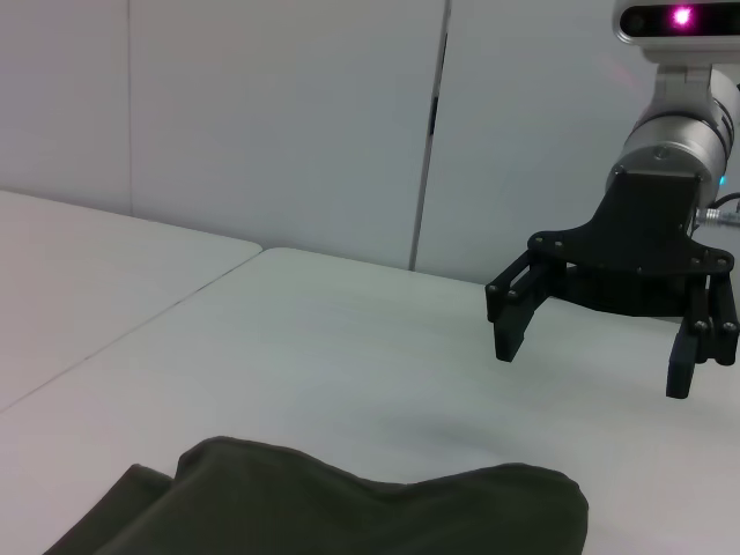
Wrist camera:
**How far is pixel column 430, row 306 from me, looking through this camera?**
72.1 cm

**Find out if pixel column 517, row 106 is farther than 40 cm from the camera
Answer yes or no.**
Yes

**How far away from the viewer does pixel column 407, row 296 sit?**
74.3 cm

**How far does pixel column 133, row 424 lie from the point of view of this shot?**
46.5 cm

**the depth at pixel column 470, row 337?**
66.0 cm

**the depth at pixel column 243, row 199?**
86.6 cm

